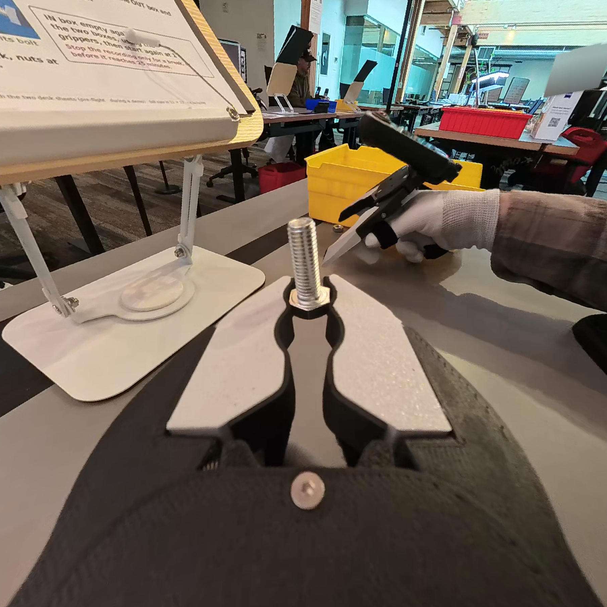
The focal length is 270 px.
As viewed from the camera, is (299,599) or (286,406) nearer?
(299,599)

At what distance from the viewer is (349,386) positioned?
0.07 meters

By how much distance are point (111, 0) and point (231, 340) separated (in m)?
0.32

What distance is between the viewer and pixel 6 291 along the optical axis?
1.033 ft

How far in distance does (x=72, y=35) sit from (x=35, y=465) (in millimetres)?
293

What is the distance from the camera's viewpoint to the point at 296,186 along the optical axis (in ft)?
2.23

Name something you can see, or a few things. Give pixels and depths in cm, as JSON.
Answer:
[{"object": "table", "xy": [476, 332], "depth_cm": 29.5}, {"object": "upright bolt", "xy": [303, 258], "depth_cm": 9.7}]

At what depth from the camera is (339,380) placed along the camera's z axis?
0.244ft

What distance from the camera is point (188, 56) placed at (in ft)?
0.84

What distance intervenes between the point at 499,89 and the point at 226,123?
219.81 inches

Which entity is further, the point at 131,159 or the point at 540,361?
the point at 540,361

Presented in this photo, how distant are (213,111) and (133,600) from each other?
11.21 inches

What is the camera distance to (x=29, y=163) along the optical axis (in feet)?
0.52

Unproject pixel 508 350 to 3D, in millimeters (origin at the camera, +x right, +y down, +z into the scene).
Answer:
(213, 48, 277)

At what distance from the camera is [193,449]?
0.196 feet

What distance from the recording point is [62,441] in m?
0.19

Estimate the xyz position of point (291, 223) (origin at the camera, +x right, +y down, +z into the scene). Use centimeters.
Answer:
(-0.4, -2.8, 9.2)
